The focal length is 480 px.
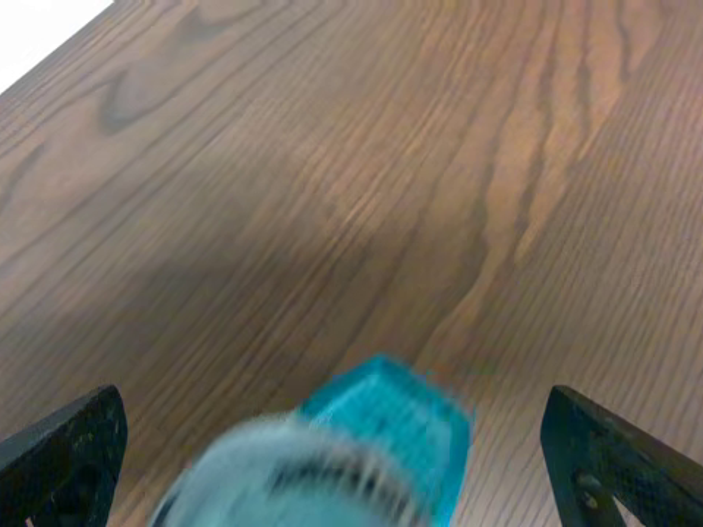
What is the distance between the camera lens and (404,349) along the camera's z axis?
0.233 metres

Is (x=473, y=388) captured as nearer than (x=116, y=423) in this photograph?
No

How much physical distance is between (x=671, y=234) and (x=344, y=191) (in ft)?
0.566

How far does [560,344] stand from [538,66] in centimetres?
18.3

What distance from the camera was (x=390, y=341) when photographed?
235 millimetres

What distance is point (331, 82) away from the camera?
31.2cm

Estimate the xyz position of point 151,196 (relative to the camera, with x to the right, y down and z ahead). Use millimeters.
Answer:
(-121, -40, 281)

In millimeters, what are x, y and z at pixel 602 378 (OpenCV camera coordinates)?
(115, 53, 222)

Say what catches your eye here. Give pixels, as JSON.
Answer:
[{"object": "pale label", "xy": [289, 445]}]

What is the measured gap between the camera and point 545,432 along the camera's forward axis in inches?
3.86

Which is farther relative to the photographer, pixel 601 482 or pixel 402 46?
pixel 402 46

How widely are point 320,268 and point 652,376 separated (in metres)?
0.164

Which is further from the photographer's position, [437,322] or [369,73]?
[369,73]

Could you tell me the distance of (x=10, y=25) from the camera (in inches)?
11.93

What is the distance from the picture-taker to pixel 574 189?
266 mm

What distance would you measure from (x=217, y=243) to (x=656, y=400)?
8.97 inches

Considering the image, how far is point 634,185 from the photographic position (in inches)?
10.45

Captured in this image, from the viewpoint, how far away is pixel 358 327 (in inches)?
9.41
